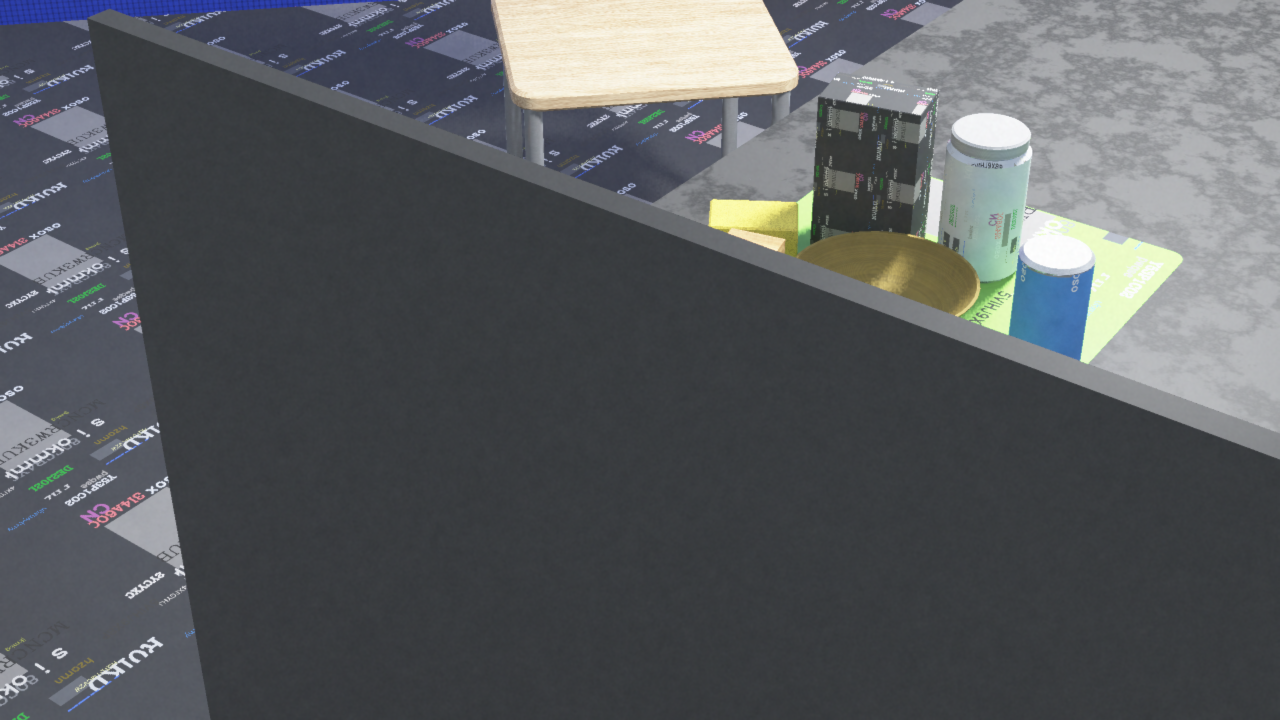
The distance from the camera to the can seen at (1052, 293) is 163 cm.
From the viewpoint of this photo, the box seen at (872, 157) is 182 cm away.
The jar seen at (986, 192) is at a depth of 177 cm.
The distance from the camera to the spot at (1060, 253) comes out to 164 cm.
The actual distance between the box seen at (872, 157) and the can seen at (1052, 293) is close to 27 cm.
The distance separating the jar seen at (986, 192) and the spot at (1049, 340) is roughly 18 cm.
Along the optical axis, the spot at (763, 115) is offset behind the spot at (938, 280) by 196 cm.
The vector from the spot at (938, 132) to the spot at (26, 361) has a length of 164 cm.
